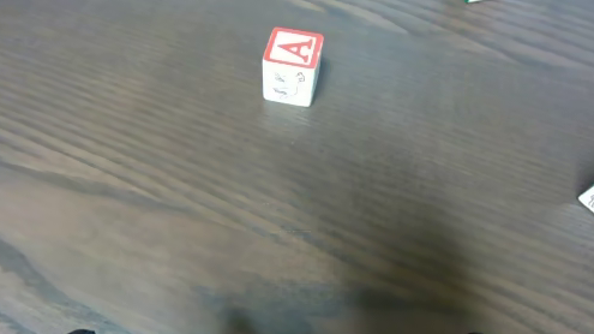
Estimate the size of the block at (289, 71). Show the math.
Actual size ~ 4.0 cm
Endpoints: (285, 102), (296, 31)
Apparent size = sqrt((296 - 285)**2 + (102 - 31)**2) = 72 px
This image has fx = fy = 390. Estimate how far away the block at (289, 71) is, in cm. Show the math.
Depth = focal length * actual size / apparent size = 390 * 4.0 / 72 = 21.7 cm
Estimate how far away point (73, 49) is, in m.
0.261
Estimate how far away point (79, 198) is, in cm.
21.0
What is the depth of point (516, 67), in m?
0.259
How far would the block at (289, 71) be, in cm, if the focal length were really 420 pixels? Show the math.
Depth = focal length * actual size / apparent size = 420 * 4.0 / 72 = 23.3 cm
